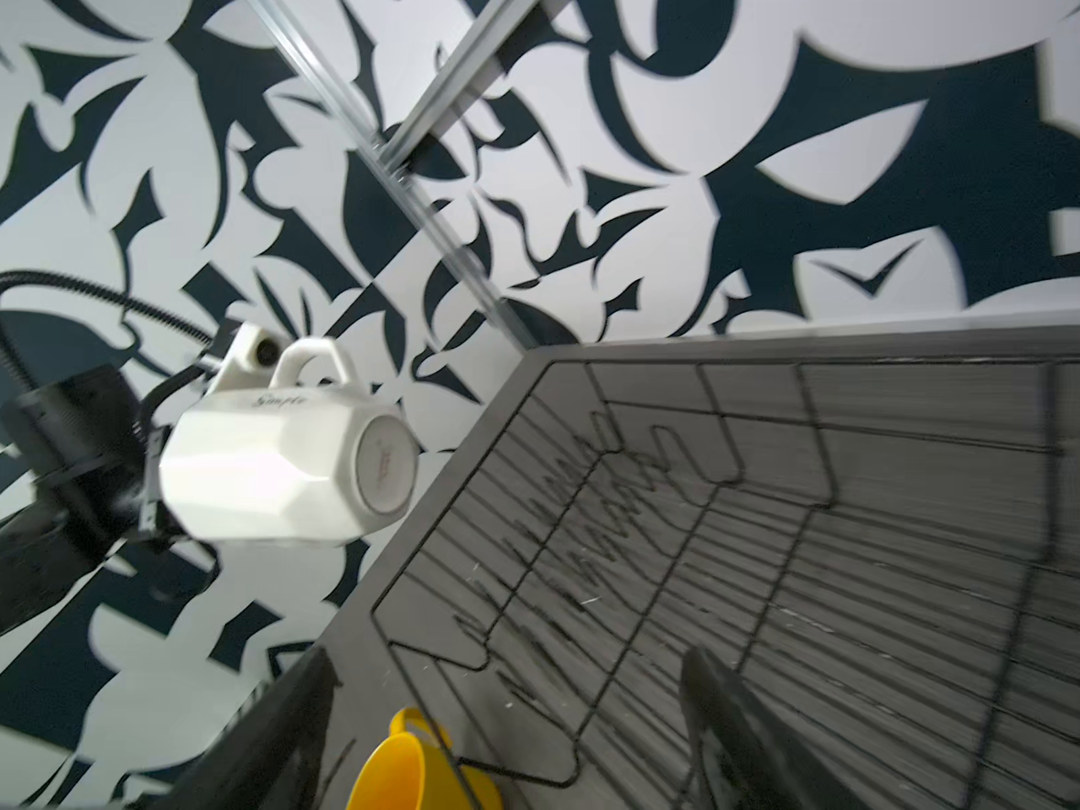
What's the white mug at pixel (283,462)'s width in mm?
Answer: 126 millimetres
Distance of the white mug at pixel (283,462) from the lens in mm?
Answer: 205 millimetres
Which one's nearer, the dish rack or the yellow mug at pixel (404,780)?
Answer: the dish rack
